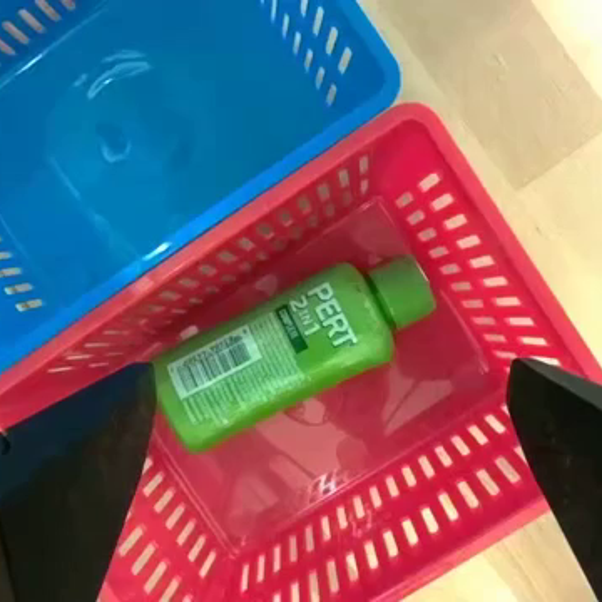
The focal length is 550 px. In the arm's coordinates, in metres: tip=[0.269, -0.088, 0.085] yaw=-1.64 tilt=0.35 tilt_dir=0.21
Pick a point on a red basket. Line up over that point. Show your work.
Red basket: at (497, 326)
Going straight down, the gripper lands at: (347, 350)
Error right in the image ≈ 0.049 m
Error up in the image ≈ 0.007 m
Image right, in the arm's axes = (cos(yaw), sin(yaw)) = (cos(-1.64), sin(-1.64)) = (-0.069, -0.998)
Image up, in the arm's axes = (-sin(yaw), cos(yaw)) = (0.998, -0.069)
Move = error right · image right + error up · image up = 0.049 · (-0.069, -0.998) + 0.007 · (0.998, -0.069) = (0.004, -0.049) m
New position = tip + move = (0.269, -0.088) + (0.004, -0.049) = (0.273, -0.137) m
Distance to move = √(0.004² + (-0.049)²) = 0.049 m
Lined up before the move (within 0.02 m)? 0.049 ≥ 0.02, so no
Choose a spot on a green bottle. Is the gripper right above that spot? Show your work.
Green bottle: at (288, 352)
Going straight down, the gripper lands at: (347, 350)
Error right in the image ≈ -0.019 m
Error up in the image ≈ 0.000 m
Image right, in the arm's axes = (cos(yaw), sin(yaw)) = (cos(-1.64), sin(-1.64)) = (-0.069, -0.998)
Image up, in the arm's axes = (-sin(yaw), cos(yaw)) = (0.998, -0.069)
Move = error right · image right + error up · image up = -0.019 · (-0.069, -0.998) + 0.000 · (0.998, -0.069) = (0.001, 0.019) m
New position = tip + move = (0.269, -0.088) + (0.001, 0.019) = (0.270, -0.069) m
Distance to move = √(0.001² + 0.019²) = 0.019 m
Lined up (within 0.02 m)? 0.019 < 0.02, so yes
